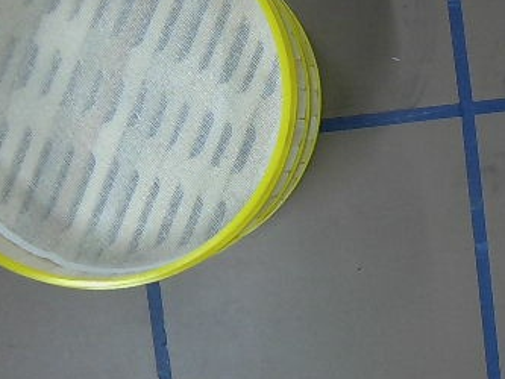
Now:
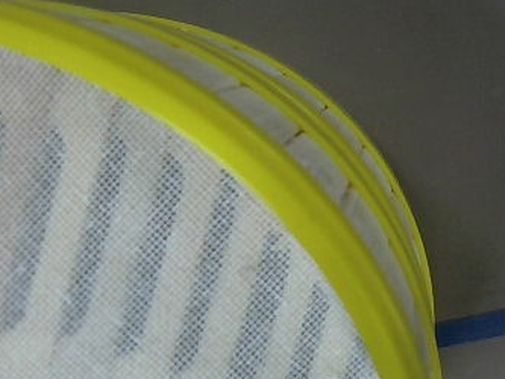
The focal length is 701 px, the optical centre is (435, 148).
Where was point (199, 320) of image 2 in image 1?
[212, 49]
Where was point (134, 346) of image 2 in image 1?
[184, 56]
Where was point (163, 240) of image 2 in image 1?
[202, 15]
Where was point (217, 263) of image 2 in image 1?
[222, 26]
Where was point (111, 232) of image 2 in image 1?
[182, 9]
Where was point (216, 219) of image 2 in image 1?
[223, 8]
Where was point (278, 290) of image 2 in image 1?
[244, 39]
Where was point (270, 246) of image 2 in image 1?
[243, 21]
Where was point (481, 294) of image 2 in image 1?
[347, 105]
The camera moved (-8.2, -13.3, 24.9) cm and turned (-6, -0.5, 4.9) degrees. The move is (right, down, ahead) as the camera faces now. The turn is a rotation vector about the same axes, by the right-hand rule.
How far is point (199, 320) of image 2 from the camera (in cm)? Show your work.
Match in image 1: (212, 49)
Lens distortion: small
Corrected for the turn = (212, 49) rotated by (6, 0.5, -4.9) degrees = (204, -7)
Parallax in y = -7 - 320 = -327 px
Pixels from centre = -7 - 148 = -155 px
Depth = (focal length * move down - pixels from centre * move ahead) / parallax = (701 * (-13.3) - (-155) * 24.9) / (-327) = (-9323.3 - (-3859.5)) / (-327) = -5463.8 / (-327) = 16.7 cm
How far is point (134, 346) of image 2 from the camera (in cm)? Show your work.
Match in image 1: (184, 56)
Lens distortion: small
Corrected for the turn = (184, 56) rotated by (6, 0.5, -4.9) degrees = (176, 3)
Parallax in y = 3 - 346 = -343 px
Pixels from centre = 3 - 148 = -145 px
Depth = (focal length * move down - pixels from centre * move ahead) / parallax = (701 * (-13.3) - (-145) * 24.9) / (-343) = (-9323.3 - (-3610.5)) / (-343) = -5712.8 / (-343) = 16.7 cm
